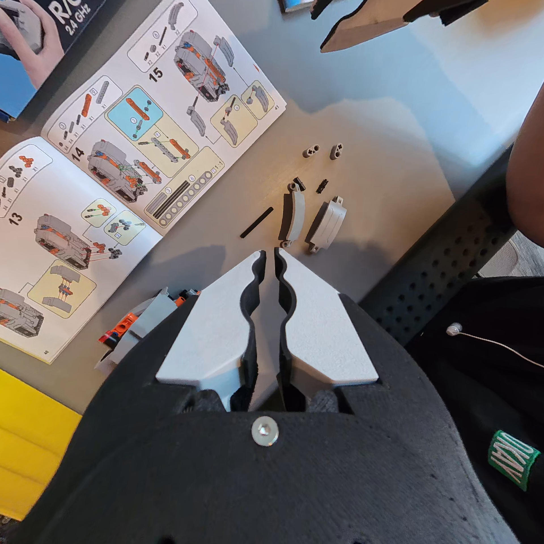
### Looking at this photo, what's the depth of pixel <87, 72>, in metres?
0.192 metres.

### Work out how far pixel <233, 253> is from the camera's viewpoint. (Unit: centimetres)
25.7 centimetres.

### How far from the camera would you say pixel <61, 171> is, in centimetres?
19.6 centimetres.

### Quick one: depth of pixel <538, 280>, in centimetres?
27.6 centimetres.

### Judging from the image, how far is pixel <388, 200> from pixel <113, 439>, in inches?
12.7 inches.

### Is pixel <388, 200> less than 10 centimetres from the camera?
No.

